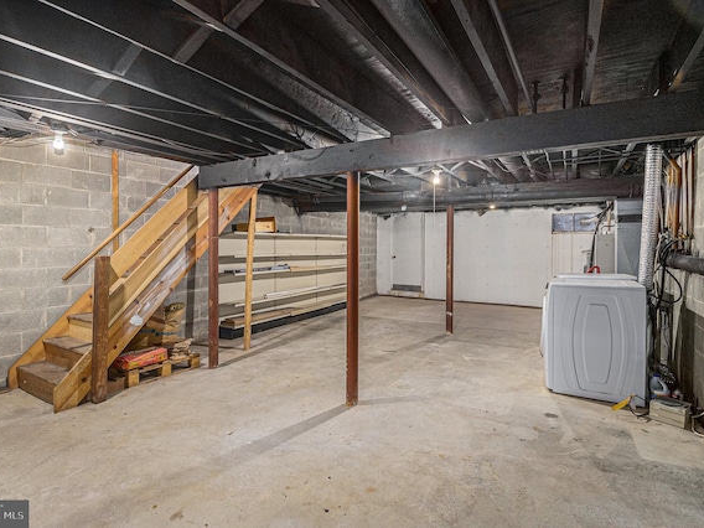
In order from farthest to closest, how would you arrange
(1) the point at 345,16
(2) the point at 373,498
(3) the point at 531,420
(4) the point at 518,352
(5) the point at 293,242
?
(5) the point at 293,242, (4) the point at 518,352, (3) the point at 531,420, (2) the point at 373,498, (1) the point at 345,16

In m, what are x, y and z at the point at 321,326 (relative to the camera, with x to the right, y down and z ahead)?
(-0.49, 0.99, 6.15)

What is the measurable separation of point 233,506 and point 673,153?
433 cm

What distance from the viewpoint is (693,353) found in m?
3.04

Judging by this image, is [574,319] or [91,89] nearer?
[91,89]

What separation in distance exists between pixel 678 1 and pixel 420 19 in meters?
1.12

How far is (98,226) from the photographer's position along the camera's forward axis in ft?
12.7

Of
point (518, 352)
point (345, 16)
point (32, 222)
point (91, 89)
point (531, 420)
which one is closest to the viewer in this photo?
point (345, 16)

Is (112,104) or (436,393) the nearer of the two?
(112,104)

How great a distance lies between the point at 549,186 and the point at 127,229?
507 cm

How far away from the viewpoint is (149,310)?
11.5 feet

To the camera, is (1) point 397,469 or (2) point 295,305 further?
(2) point 295,305

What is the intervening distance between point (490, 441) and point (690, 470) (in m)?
1.06

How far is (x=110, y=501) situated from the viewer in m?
1.89

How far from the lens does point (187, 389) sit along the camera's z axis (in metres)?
3.35

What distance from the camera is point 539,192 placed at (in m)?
5.19

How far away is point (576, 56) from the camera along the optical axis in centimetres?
223

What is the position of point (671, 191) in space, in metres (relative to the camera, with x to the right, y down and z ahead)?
(2.83, -0.64, 3.58)

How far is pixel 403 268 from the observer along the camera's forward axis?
9.48m

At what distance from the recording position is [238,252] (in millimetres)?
5222

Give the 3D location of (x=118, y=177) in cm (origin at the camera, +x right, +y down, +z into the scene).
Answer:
(-245, -90, 402)

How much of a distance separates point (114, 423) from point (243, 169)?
2336 mm

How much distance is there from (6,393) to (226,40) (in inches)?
132
